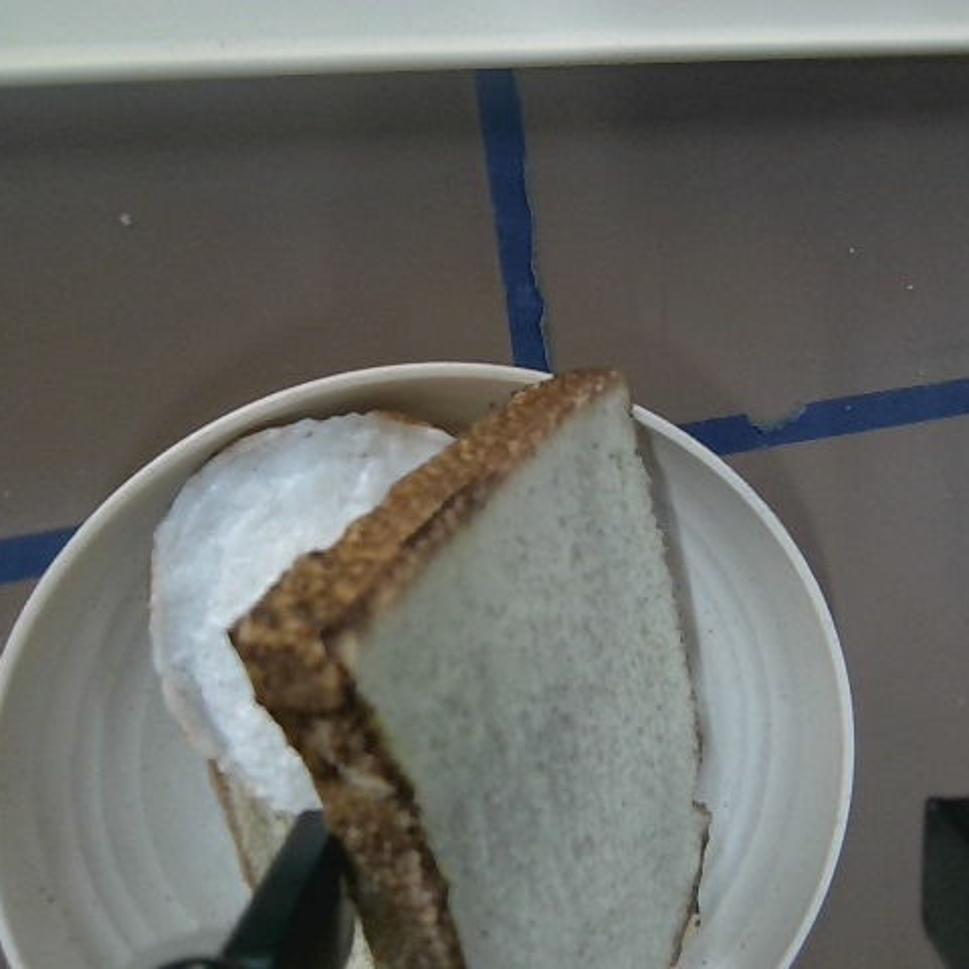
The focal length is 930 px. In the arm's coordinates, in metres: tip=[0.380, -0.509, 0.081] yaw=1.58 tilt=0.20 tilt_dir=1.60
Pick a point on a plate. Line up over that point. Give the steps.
Plate: at (772, 647)
Where the gripper would land: (602, 779)
Error right in the image ≈ 0.055 m
Error up in the image ≈ 0.009 m
Image right, in the arm's axes = (cos(yaw), sin(yaw)) = (cos(1.58), sin(1.58)) = (-0.009, 1.000)
Image up, in the arm's axes = (-sin(yaw), cos(yaw)) = (-1.000, -0.009)
Move = error right × image right + error up × image up = 0.055 × (-0.009, 1.000) + 0.009 × (-1.000, -0.009) = (-0.009, 0.055) m
Goal = tip + move = (0.380, -0.509) + (-0.009, 0.055) = (0.371, -0.454) m
Distance to move = √((-0.009)² + 0.055²) = 0.056 m
Already lined up (within 0.02 m)? 0.056 ≥ 0.02, so no
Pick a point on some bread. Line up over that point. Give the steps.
Bread: at (515, 707)
Where the gripper would land: (602, 779)
Error right in the image ≈ -0.020 m
Error up in the image ≈ 0.023 m
Image right, in the arm's axes = (cos(yaw), sin(yaw)) = (cos(1.58), sin(1.58)) = (-0.009, 1.000)
Image up, in the arm's axes = (-sin(yaw), cos(yaw)) = (-1.000, -0.009)
Move = error right × image right + error up × image up = -0.020 × (-0.009, 1.000) + 0.023 × (-1.000, -0.009) = (-0.023, -0.020) m
Goal = tip + move = (0.380, -0.509) + (-0.023, -0.020) = (0.357, -0.529) m
Distance to move = √((-0.023)² + (-0.020)²) = 0.030 m
Already lined up (within 0.02 m)? 0.030 ≥ 0.02, so no
